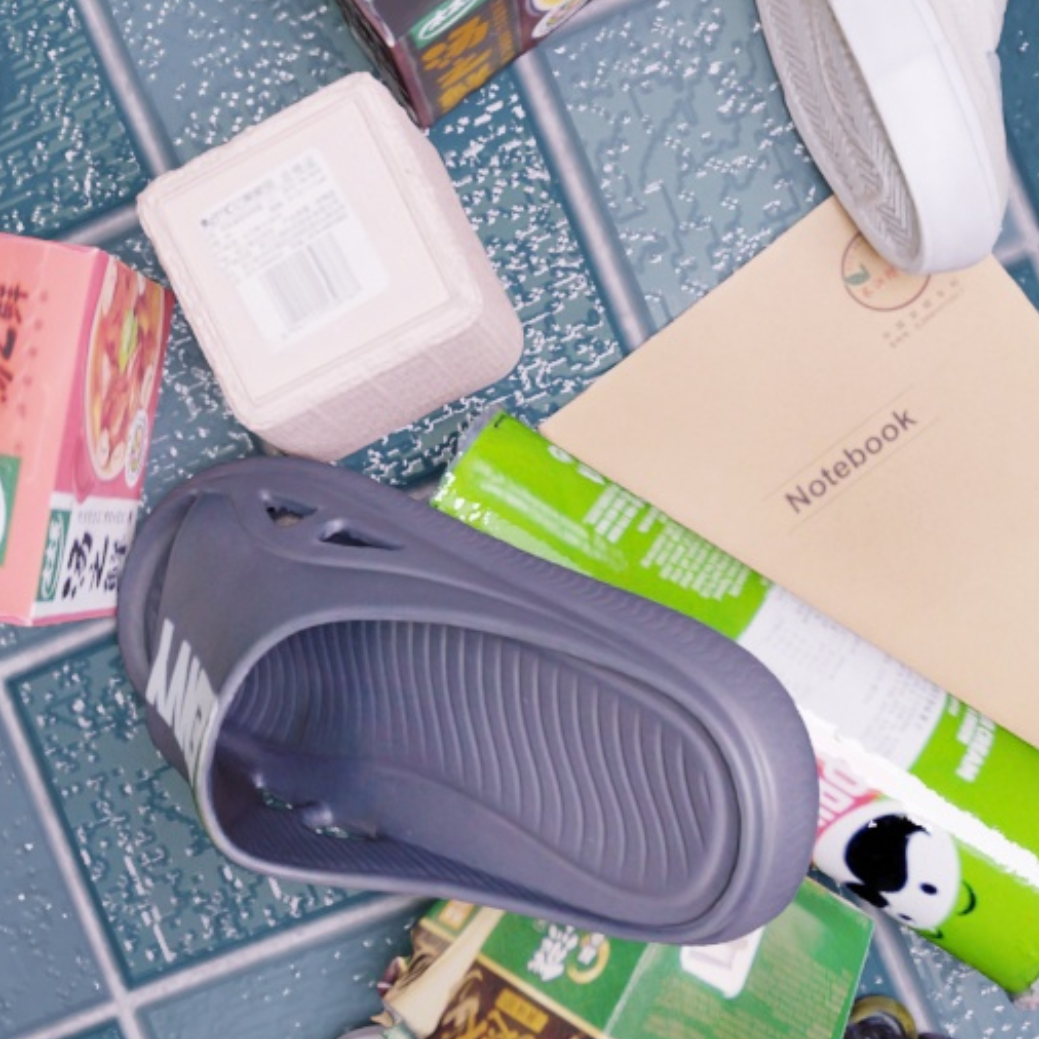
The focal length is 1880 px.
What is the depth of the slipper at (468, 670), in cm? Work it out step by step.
Edges: (118, 643), (818, 767)
Physical size across the line of sight: about 20.1 cm
Apparent size = sqrt((818 - 118)^2 + (767 - 643)^2) = 711 px
Depth = focal length * physical size / apparent size = 1880 * 20.1 / 711 = 53.1 cm
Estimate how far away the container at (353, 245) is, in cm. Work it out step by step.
Edges: (255, 125), (407, 427)
Physical size across the line of sight: about 10.3 cm
Apparent size = sqrt((407 - 255)^2 + (427 - 125)^2) = 338 px
Depth = focal length * physical size / apparent size = 1880 * 10.3 / 338 = 57.3 cm
